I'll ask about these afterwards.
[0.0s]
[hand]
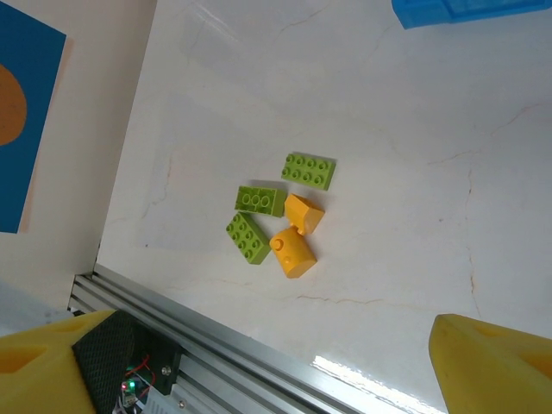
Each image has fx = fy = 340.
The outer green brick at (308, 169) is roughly 0.035 m across.
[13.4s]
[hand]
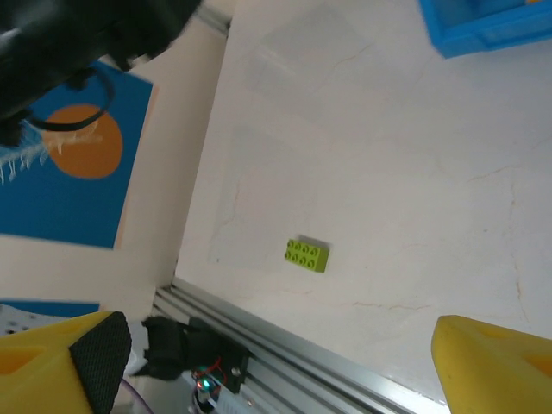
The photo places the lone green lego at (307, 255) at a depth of 0.456 m.
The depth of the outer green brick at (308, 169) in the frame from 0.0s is 0.385 m.
